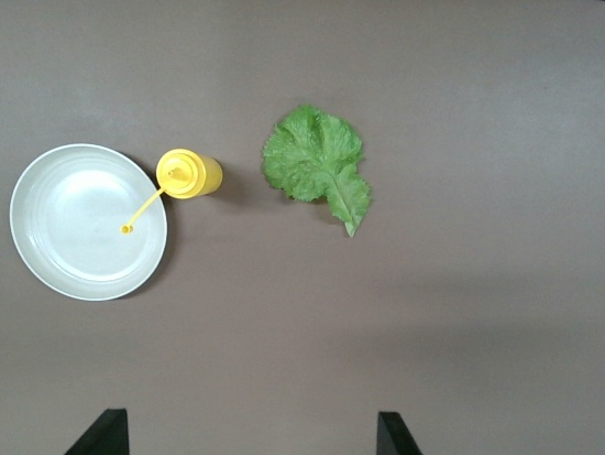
Input: Operator question: is the leaf near (311, 153) to the gripper's left in this view? Answer yes or no.
Output: No
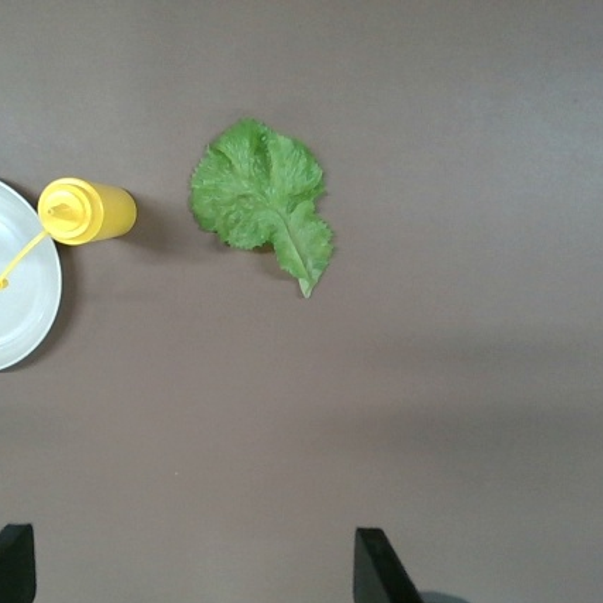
Input: Operator question: is the leaf near (257, 184) to the gripper's left in this view? Answer yes or no.
Output: No
